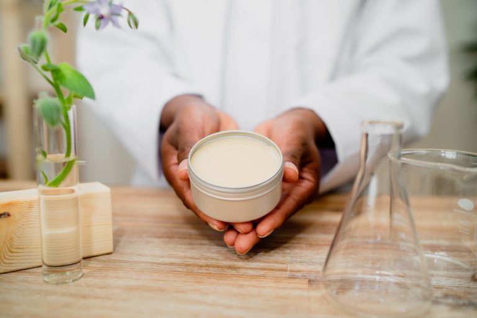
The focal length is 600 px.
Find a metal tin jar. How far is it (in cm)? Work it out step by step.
Pixel: (235, 196)
Edges: (190, 181), (280, 192)
Span in the image = sqrt((280 - 190)^2 + (192 - 181)^2) = 91 px
True span: about 7.8 cm
Depth = focal length * true span / span in the image = 600 * 7.8 / 91 = 51.4 cm
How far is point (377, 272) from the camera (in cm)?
49.8
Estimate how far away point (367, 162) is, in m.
0.491
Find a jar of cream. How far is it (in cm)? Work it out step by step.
Pixel: (236, 175)
Edges: (189, 168), (281, 182)
Span in the image = sqrt((281 - 189)^2 + (182 - 168)^2) = 93 px
True span: about 8.3 cm
Depth = focal length * true span / span in the image = 600 * 8.3 / 93 = 53.5 cm
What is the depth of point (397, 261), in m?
0.498
